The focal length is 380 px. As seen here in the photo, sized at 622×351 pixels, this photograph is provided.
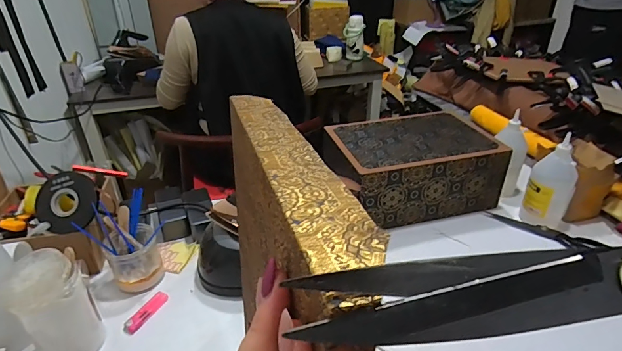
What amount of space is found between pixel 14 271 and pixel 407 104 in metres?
1.911

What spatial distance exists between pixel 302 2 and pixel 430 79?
0.979 m

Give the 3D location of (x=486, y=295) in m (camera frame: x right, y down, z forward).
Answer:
(0.055, 0.037, 0.120)

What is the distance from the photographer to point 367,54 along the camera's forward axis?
2.092 meters

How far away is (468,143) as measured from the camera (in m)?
0.786

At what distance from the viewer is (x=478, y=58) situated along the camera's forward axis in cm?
125.7

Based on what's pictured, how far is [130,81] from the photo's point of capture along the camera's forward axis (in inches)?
63.54

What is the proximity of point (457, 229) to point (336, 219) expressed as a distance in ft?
2.239

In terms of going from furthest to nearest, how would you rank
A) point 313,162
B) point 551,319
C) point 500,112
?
point 500,112
point 313,162
point 551,319

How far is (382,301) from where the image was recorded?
11.3 centimetres

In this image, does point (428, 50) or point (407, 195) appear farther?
point (428, 50)

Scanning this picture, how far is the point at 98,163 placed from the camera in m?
1.564

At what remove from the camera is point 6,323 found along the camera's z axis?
51.8 centimetres

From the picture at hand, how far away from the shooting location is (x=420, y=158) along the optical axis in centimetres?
74.5

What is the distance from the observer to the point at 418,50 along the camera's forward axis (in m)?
2.168

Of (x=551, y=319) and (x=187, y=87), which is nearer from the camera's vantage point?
(x=551, y=319)

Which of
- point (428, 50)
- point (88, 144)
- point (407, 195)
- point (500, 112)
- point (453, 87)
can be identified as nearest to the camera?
point (407, 195)

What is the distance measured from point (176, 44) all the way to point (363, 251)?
1.221 m

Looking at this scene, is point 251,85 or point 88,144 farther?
point 88,144

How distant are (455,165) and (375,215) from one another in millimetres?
183

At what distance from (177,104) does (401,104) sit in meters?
1.231

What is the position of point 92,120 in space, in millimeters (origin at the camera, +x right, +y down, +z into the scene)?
(-860, -216, 1502)

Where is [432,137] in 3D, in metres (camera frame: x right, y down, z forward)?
(0.258, -0.080, 0.815)
